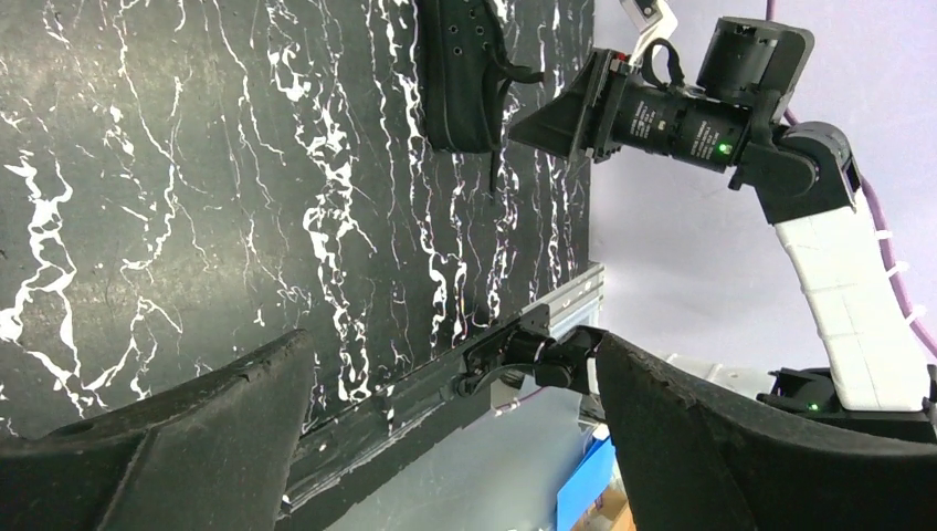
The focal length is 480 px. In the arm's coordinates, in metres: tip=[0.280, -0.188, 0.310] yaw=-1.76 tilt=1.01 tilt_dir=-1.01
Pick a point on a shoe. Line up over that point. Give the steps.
Shoe: at (459, 77)
Going straight down, the gripper lands at: (140, 223)
Gap right in the picture ≈ 0.287 m
Gap up in the picture ≈ 0.117 m
Picture right, in the arm's axes = (cos(yaw), sin(yaw)) = (cos(-1.76), sin(-1.76)) = (-0.188, -0.982)
Picture up, in the arm's axes = (-sin(yaw), cos(yaw)) = (0.982, -0.188)
Move = gap right × picture right + gap up × picture up = 0.287 × (-0.188, -0.982) + 0.117 × (0.982, -0.188) = (0.061, -0.304) m
Target = tip + move = (0.280, -0.188) + (0.061, -0.304) = (0.341, -0.492) m
Distance to move = √(0.061² + (-0.304)²) = 0.310 m
Lined up already (within 0.02 m)? 0.310 ≥ 0.02, so no
